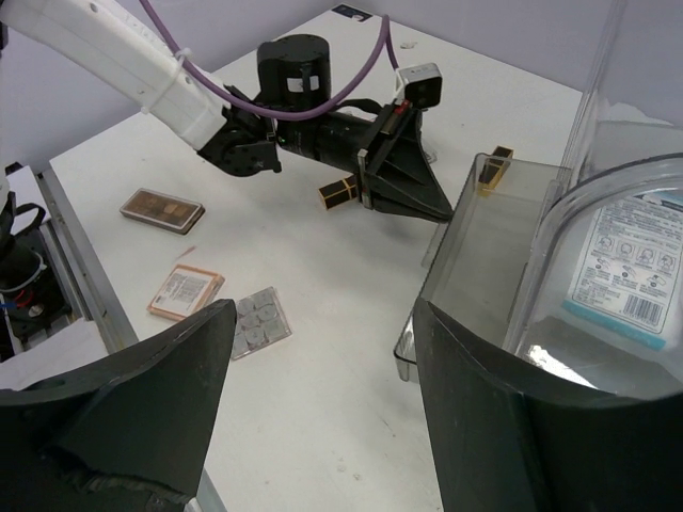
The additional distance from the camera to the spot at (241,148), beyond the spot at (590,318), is 0.157 m.
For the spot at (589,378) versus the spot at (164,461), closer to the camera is the spot at (164,461).
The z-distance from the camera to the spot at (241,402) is 0.424 m.
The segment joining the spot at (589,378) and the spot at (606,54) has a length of 0.505 m.
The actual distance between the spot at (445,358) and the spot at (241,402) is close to 0.363 m.
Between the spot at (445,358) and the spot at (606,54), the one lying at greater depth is the spot at (606,54).
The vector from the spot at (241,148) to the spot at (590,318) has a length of 0.344 m.
